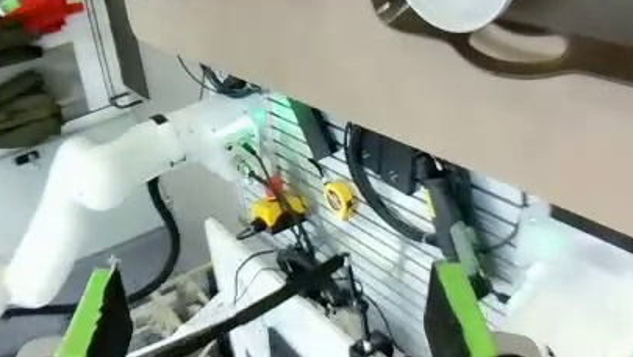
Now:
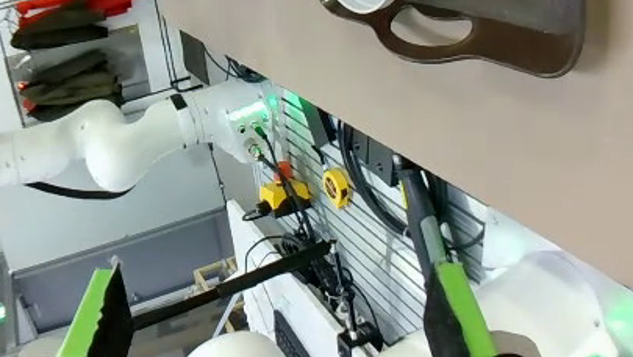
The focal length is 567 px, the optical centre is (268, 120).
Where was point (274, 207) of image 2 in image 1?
[270, 223]
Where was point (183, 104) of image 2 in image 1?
[164, 122]
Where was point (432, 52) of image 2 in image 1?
[530, 68]
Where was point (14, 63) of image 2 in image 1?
out of view
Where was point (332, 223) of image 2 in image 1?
[332, 235]
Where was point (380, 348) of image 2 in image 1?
[392, 355]
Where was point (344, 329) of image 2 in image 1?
[356, 341]
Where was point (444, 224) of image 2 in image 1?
[469, 228]
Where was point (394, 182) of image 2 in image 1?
[413, 190]
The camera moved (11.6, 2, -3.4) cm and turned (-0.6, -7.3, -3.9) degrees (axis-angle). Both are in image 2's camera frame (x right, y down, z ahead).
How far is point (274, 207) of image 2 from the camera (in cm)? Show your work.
In image 1: (270, 223)
Lens distortion: small
Without the rotation = (270, 223) rotated by (0.6, 7.3, 3.9) degrees = (336, 220)
Disparity in x = 336 − 274 = 62 px
Pixels from centre = 336 − 268 = 68 px
Depth = (focal length × move right − pixels from centre × move ahead) / disparity = (567 × 11.6 − 68 × (-3.4)) / 62 = (6577.2 − (-231.2)) / 62 = 6808.4 / 62 = 109.8 cm
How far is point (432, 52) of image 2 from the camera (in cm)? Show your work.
In image 1: (530, 68)
Lens distortion: too large to triangulate
Depth ≈ 36.3 cm
